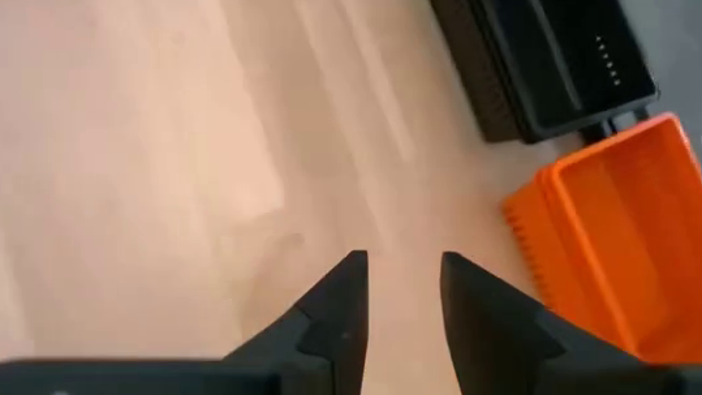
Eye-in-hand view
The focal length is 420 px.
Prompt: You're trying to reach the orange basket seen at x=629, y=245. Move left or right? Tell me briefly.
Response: Hmm, right.

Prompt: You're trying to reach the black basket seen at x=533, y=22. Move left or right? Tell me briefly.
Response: Hmm, right.

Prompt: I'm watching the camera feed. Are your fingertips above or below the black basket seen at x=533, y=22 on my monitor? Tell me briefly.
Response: The fingertips appear below the black basket seen at x=533, y=22 in the photo.

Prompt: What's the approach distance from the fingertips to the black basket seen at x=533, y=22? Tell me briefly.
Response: About 26.3cm.

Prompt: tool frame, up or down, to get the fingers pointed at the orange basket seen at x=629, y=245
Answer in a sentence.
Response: You'd move down.

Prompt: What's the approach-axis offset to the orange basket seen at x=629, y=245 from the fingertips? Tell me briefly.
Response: About 19.8cm.

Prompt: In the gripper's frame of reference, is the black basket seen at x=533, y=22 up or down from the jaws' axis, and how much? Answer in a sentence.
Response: You'd move 7.0cm up.

